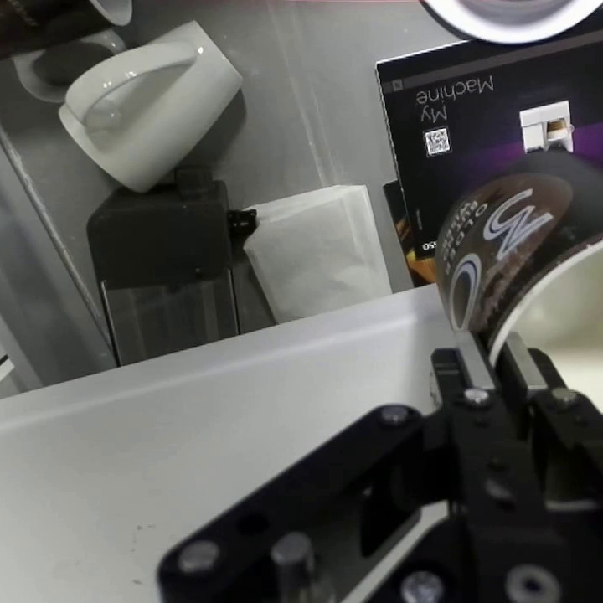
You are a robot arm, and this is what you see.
Quick check: width of the tipped white mug (inches)? Leave out the unit.
4.1

Estimate depth: the tipped white mug. I need it in inches. Leave out the unit.
13.9

In the actual world, the tipped white mug @ column 157, row 117 is how far from the white packet @ column 320, row 250 (inches)? Leave out the unit.
5.6

